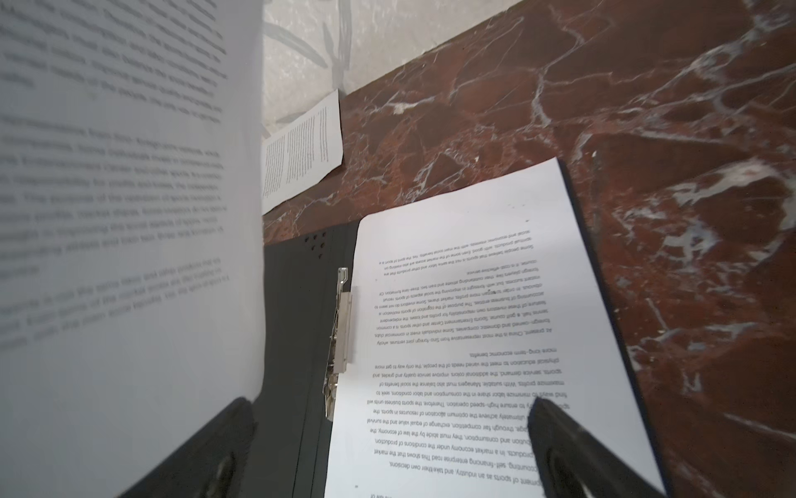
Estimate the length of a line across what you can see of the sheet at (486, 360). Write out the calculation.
Actual span ≈ 22.0 cm
Endpoints: (335, 408), (609, 323)
Apparent span = √((609 - 335)² + (408 - 323)²) = 287 px
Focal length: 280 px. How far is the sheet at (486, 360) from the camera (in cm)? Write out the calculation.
Distance from the camera = focal length · actual span / apparent span = 280 · 22.0 / 287 = 21.5 cm
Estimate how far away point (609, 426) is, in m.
0.16
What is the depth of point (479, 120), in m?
0.32
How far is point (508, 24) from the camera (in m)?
0.37
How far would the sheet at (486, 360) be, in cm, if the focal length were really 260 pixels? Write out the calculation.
Distance from the camera = focal length · actual span / apparent span = 260 · 22.0 / 287 = 19.9 cm
